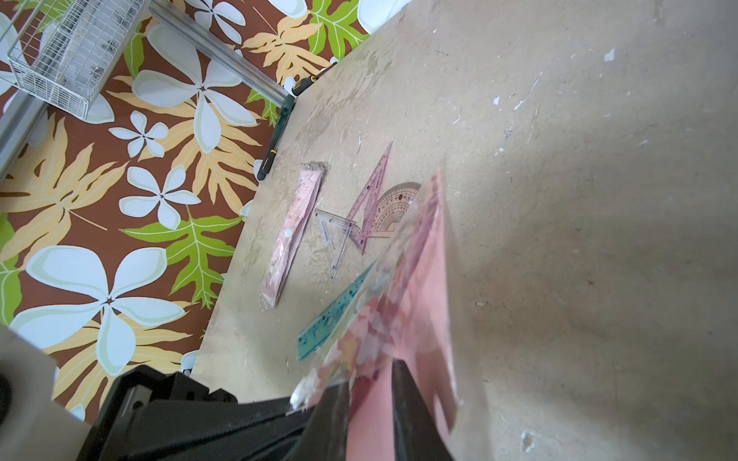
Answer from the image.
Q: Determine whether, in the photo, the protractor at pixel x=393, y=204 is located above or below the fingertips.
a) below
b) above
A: b
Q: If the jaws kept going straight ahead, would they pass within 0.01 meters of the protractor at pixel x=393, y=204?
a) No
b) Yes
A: a
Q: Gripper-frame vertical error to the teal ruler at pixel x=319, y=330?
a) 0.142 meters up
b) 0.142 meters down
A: b
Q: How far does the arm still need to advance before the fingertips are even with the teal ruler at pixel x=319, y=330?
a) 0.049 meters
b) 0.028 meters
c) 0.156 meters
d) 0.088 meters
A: c
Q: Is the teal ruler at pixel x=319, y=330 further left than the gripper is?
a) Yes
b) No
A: a
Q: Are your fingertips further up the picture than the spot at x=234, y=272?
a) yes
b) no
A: b
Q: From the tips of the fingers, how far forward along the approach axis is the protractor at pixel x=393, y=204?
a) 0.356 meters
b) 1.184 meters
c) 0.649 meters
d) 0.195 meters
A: d
